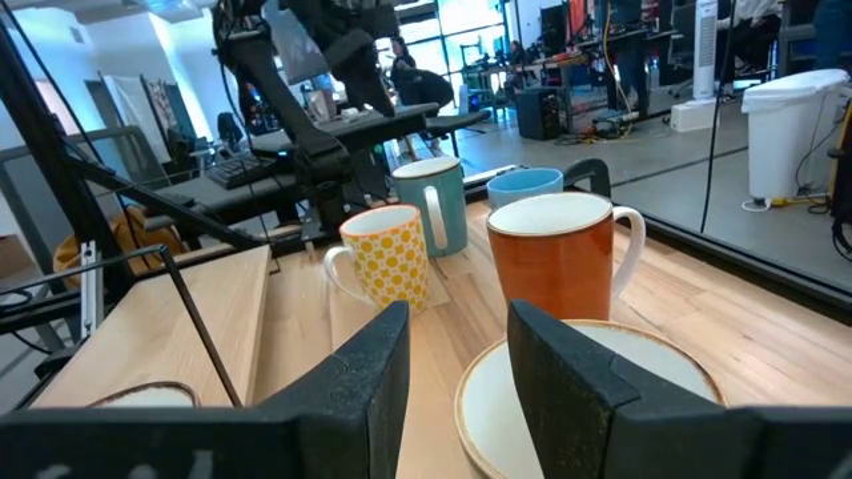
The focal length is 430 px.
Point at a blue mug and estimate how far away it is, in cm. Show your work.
Pixel: (430, 180)
Opposite edges: (425, 160), (443, 254)
Span in pixels = √((443 - 425)² + (254 - 160)²) = 96 px
Physical span ≈ 12.9 cm
Depth = focal length · physical span / span in pixels = 430 · 12.9 / 96 = 57.8 cm
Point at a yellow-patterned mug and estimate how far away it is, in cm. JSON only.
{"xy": [382, 246], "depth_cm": 42.1}
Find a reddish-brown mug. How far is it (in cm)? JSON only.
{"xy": [551, 232], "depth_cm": 30.0}
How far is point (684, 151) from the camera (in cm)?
345.7
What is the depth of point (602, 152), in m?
3.873
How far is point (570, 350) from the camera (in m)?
0.077
